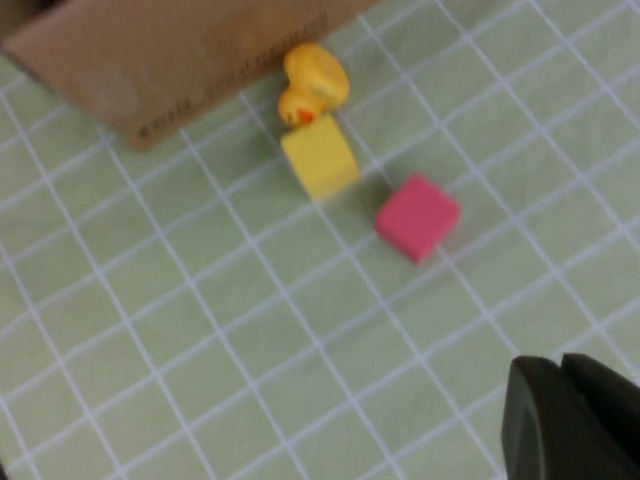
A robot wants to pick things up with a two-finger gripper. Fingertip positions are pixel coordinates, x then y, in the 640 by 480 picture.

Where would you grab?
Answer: [[284, 187], [360, 144]]

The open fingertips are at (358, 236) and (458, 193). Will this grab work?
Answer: Yes

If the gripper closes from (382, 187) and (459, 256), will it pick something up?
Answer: Yes

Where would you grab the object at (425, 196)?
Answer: [[380, 196], [451, 256]]

